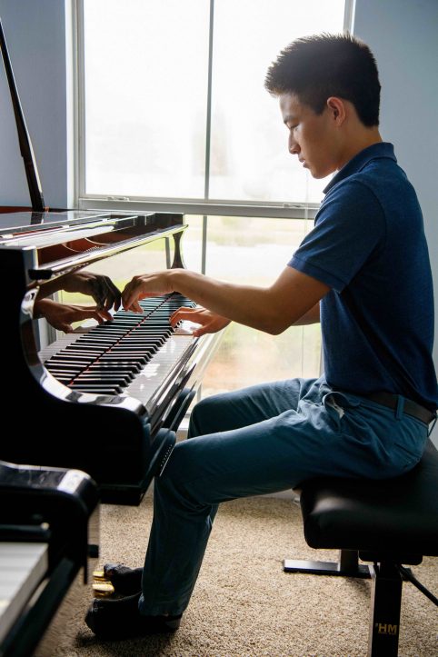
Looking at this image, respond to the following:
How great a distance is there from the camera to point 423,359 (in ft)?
4.79

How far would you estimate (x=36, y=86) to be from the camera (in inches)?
99.1

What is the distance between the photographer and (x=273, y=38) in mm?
2531

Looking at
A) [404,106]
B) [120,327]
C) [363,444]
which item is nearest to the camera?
[363,444]

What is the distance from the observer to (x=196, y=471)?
1413 millimetres

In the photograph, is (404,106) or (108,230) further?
(404,106)

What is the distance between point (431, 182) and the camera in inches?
94.0

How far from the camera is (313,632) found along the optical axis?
183cm

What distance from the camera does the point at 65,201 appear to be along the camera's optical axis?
2605mm

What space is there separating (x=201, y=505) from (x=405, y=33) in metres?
1.83

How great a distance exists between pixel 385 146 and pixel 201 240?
130 cm

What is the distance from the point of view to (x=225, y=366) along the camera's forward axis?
2879mm

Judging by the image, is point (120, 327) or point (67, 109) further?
point (67, 109)

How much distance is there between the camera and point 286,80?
153cm

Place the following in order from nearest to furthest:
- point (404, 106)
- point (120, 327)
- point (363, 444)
point (363, 444) → point (120, 327) → point (404, 106)

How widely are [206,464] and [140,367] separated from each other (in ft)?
0.87

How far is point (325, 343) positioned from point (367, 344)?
125 mm

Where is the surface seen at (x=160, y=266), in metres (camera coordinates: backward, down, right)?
(-2.00, -0.19, -0.18)

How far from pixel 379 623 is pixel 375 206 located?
0.87m

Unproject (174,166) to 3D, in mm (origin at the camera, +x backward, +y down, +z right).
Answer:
(-2707, -672, -187)

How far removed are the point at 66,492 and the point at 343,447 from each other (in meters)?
0.77

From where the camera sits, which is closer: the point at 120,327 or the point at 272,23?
the point at 120,327

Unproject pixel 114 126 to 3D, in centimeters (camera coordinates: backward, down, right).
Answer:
(-270, -84, -43)
